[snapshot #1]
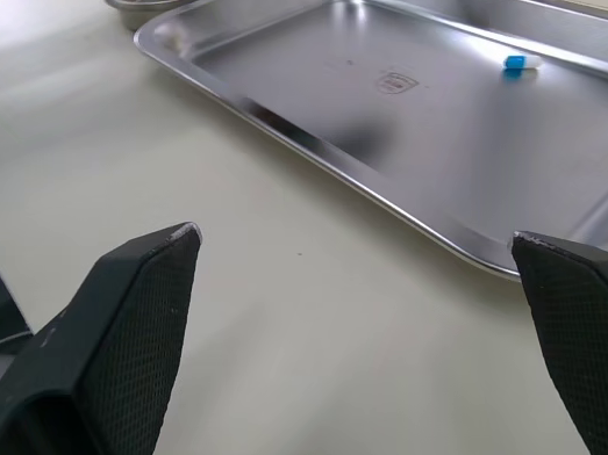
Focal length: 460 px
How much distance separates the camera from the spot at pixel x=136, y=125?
0.257 m

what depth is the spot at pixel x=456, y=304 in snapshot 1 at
0.152 m

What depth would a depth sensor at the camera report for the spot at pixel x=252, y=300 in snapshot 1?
0.163 m

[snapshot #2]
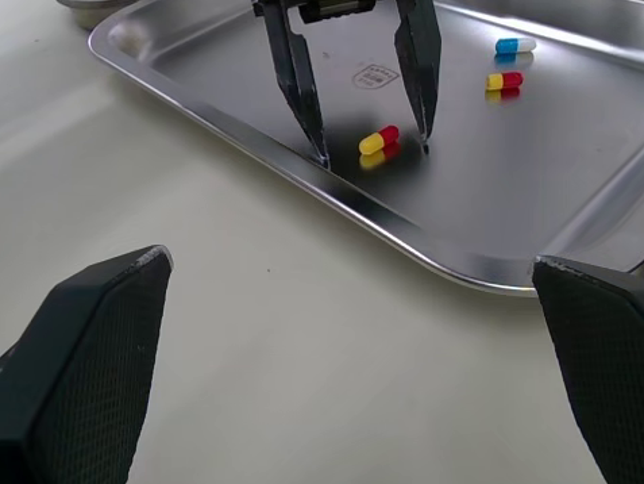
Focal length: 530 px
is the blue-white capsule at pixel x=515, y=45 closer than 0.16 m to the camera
no

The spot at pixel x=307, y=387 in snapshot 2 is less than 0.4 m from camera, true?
yes

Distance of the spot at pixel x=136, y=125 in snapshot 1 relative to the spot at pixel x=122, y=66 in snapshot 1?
0.085 m

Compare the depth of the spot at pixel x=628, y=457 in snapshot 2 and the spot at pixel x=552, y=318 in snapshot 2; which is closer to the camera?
the spot at pixel x=628, y=457 in snapshot 2

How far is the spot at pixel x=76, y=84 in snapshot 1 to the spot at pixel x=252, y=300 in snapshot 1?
0.227 m

